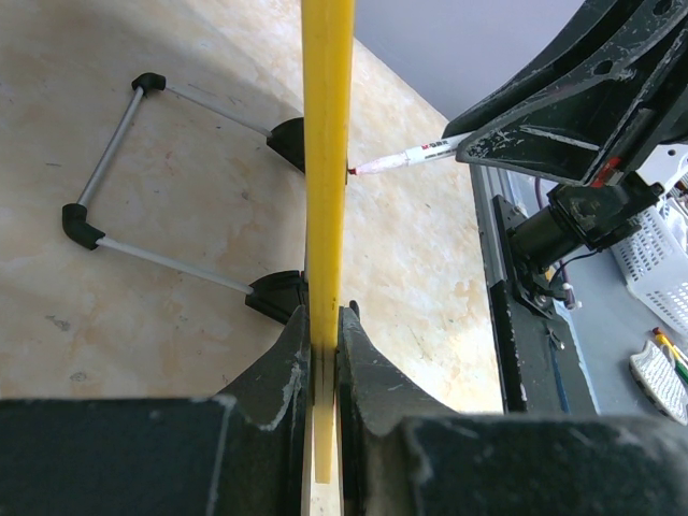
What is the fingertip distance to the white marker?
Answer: 0.147 meters
